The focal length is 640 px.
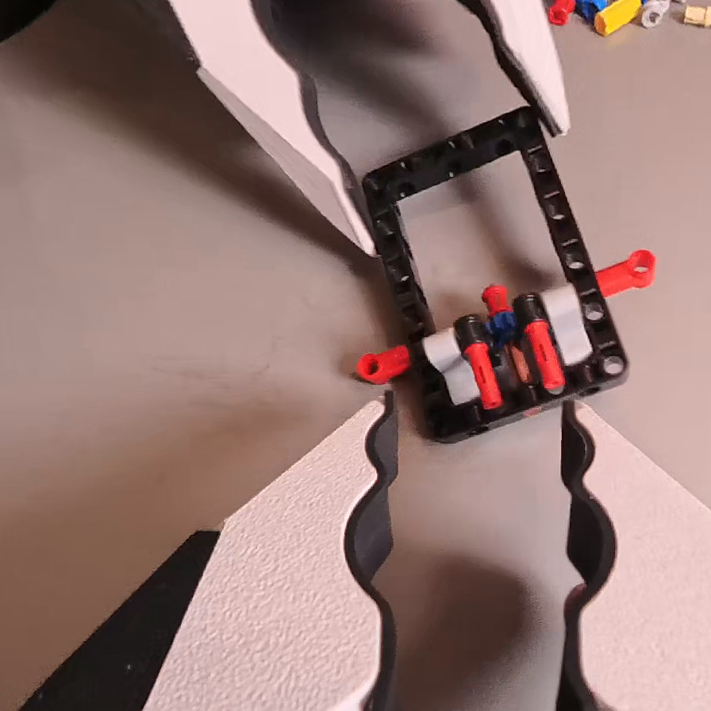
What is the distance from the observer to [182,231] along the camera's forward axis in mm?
243

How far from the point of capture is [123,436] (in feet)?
0.683

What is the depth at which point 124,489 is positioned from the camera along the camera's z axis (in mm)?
199

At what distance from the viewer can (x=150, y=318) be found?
22.8cm

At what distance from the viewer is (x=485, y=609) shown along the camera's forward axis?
6.06 inches
